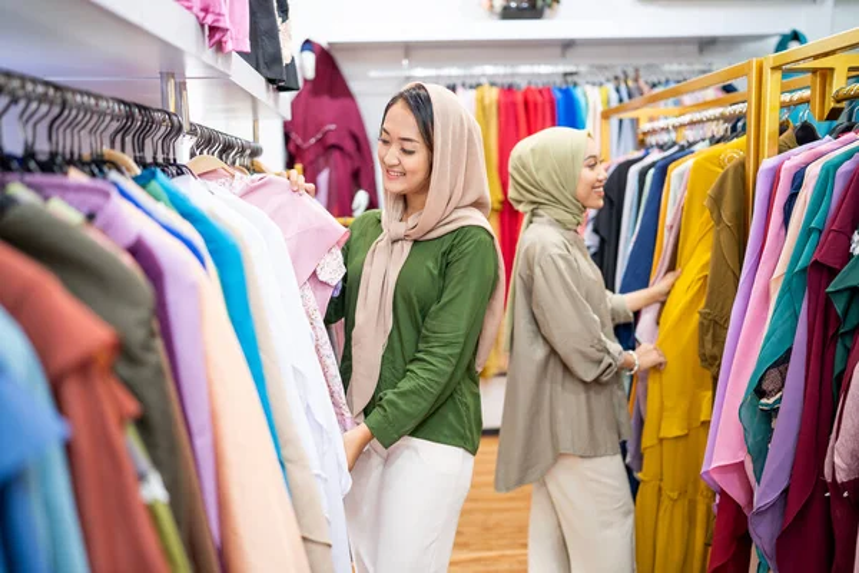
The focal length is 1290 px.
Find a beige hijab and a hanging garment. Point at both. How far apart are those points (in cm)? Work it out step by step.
Beige hijab: pixel (427, 225), depth ~ 320.9 cm
Hanging garment: pixel (750, 343), depth ~ 315.2 cm
Difference in the image plane ~ 84.1 cm
Depth difference = 320.9 - 315.2 = 5.7 cm
Total distance = sqrt(difference in the image plane**2 + depth difference**2) = sqrt(84.1**2 + 5.7**2) = 84.3 cm
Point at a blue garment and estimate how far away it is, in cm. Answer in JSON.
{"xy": [229, 284], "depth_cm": 226.7}
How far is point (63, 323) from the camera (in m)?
1.77
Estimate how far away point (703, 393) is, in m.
3.92
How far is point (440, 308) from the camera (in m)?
3.16
